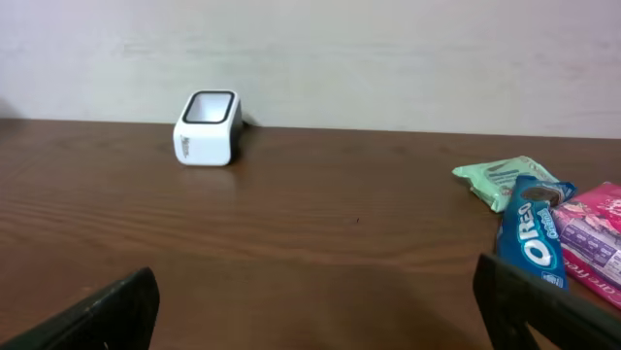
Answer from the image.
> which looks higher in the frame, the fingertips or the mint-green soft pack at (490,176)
the mint-green soft pack at (490,176)
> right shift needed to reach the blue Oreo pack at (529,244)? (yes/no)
yes
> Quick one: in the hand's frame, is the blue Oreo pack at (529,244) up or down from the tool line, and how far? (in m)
down: 0.115
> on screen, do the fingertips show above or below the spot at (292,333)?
above
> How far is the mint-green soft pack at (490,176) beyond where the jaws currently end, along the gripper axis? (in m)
0.300
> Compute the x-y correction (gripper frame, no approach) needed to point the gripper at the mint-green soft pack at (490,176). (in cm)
right: 23.6 and down: 10.1
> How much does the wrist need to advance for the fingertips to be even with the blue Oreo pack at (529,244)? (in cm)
17.4
